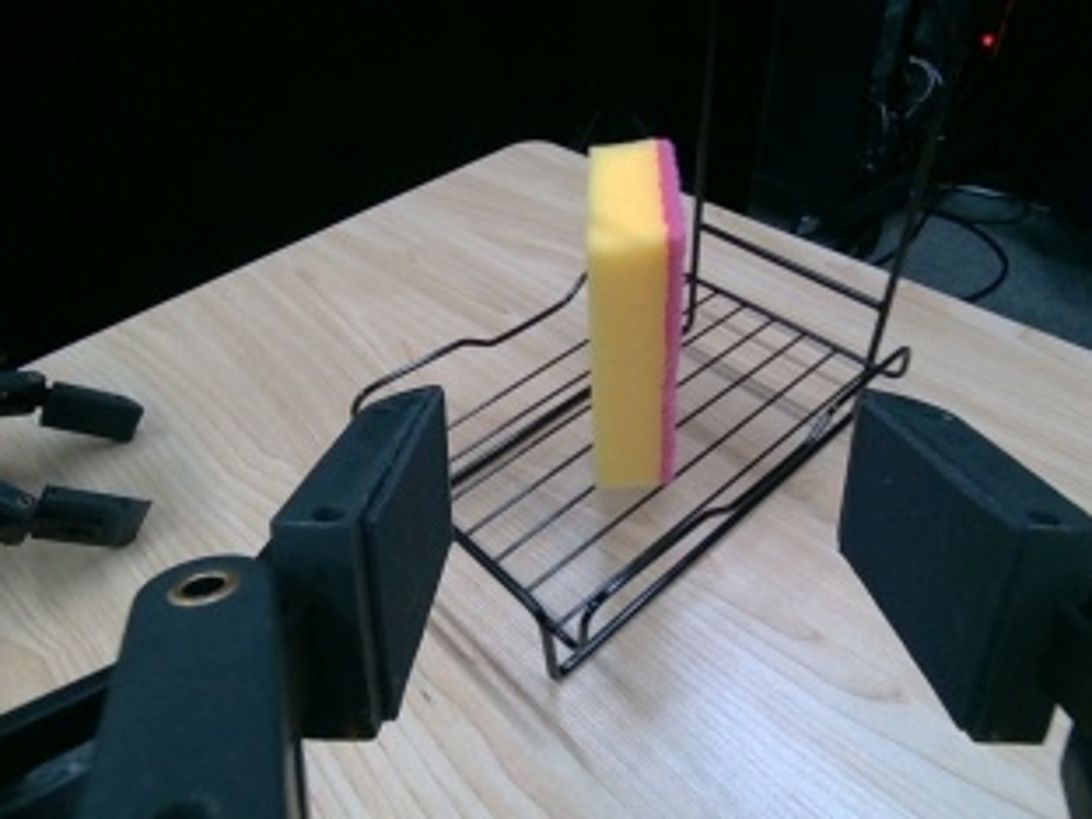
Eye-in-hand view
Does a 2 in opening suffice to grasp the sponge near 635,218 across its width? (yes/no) Yes
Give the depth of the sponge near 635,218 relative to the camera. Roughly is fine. 0.23 m
